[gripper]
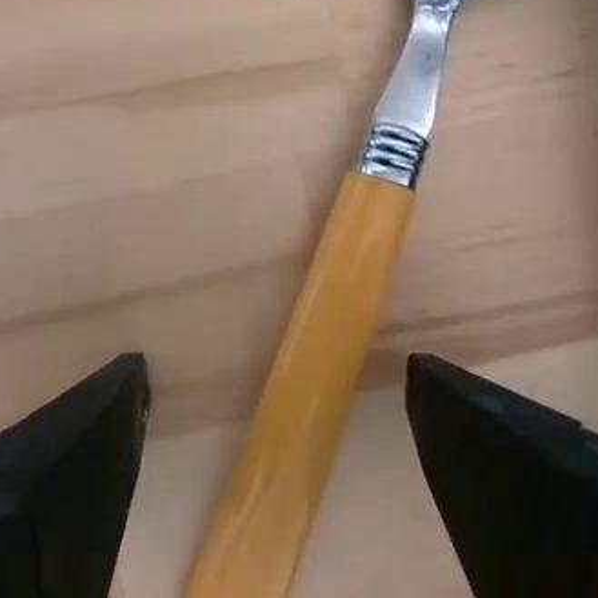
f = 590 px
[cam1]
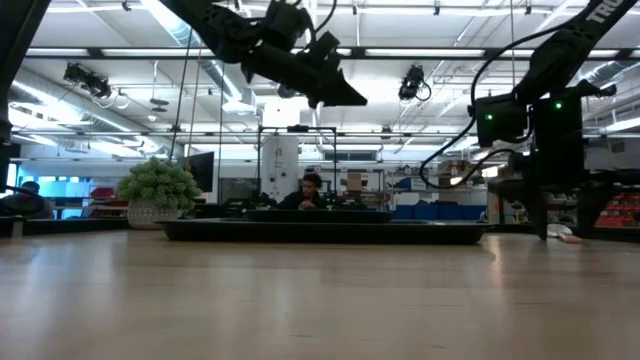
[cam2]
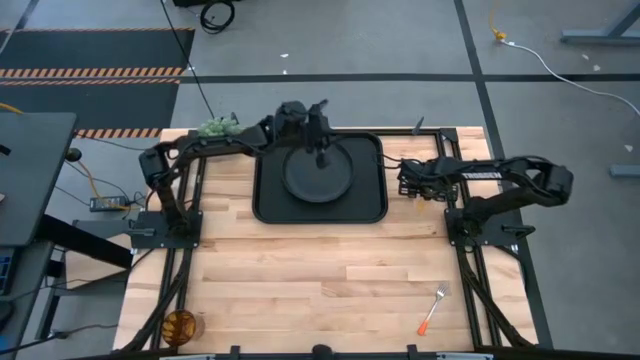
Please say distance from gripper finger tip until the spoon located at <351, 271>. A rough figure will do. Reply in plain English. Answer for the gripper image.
The spoon located at <351, 271> sits 22 millimeters from the gripper's fingertips.
